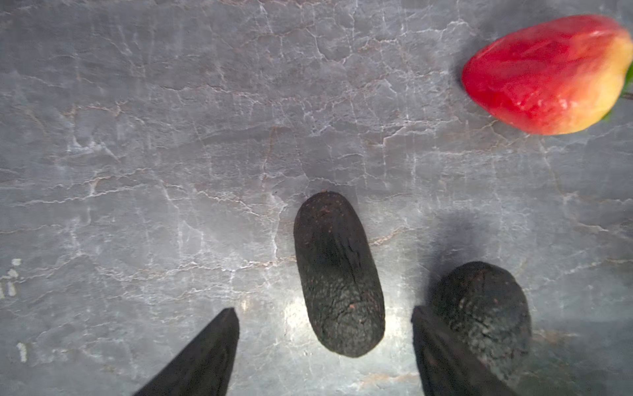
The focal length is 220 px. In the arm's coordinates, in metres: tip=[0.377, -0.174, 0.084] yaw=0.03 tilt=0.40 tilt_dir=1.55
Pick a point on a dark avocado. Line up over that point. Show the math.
Dark avocado: at (335, 261)
Going straight down, the gripper lands at: (316, 288)
Offset right in the picture ≈ 0.010 m
Offset up in the picture ≈ 0.015 m
Picture right, in the arm's axes = (cos(yaw), sin(yaw)) = (cos(0.03), sin(0.03)) = (1.000, 0.030)
Picture up, in the arm's axes = (-sin(yaw), cos(yaw)) = (-0.030, 1.000)
Move = offset right × picture right + offset up × picture up = 0.010 × (1.000, 0.030) + 0.015 × (-0.030, 1.000) = (0.010, 0.015) m
New position = tip + move = (0.377, -0.174) + (0.010, 0.015) = (0.387, -0.159) m
Distance to move = √(0.010² + 0.015²) = 0.018 m
Lined up to begin with (within 0.02 m)? 0.018 < 0.02, so yes
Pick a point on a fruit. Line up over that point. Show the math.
Fruit: at (546, 79)
Going straight down, the gripper lands at: (316, 288)
Offset right in the picture ≈ 0.122 m
Offset up in the picture ≈ 0.105 m
Picture right, in the arm's axes = (cos(yaw), sin(yaw)) = (cos(0.03), sin(0.03)) = (1.000, 0.030)
Picture up, in the arm's axes = (-sin(yaw), cos(yaw)) = (-0.030, 1.000)
Move = offset right × picture right + offset up × picture up = 0.122 × (1.000, 0.030) + 0.105 × (-0.030, 1.000) = (0.119, 0.109) m
New position = tip + move = (0.377, -0.174) + (0.119, 0.109) = (0.496, -0.065) m
Distance to move = √(0.119² + 0.109²) = 0.161 m
Lined up to begin with (within 0.02 m)? 0.161 ≥ 0.02, so no
